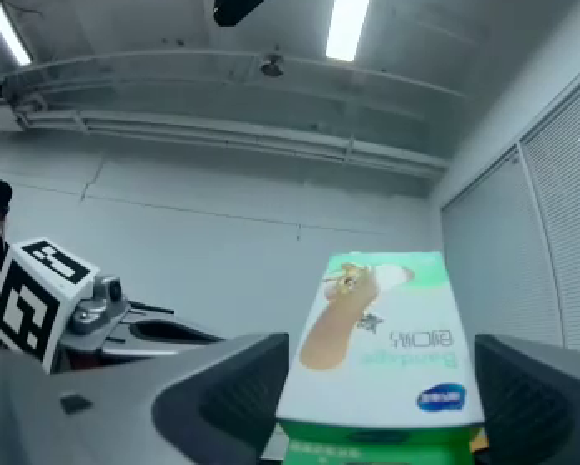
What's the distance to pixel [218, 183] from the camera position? about 2.59 m
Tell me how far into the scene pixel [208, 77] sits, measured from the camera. about 2.30 m
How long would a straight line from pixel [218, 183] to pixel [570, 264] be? about 2.84 m
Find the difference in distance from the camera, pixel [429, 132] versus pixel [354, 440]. about 2.35 m
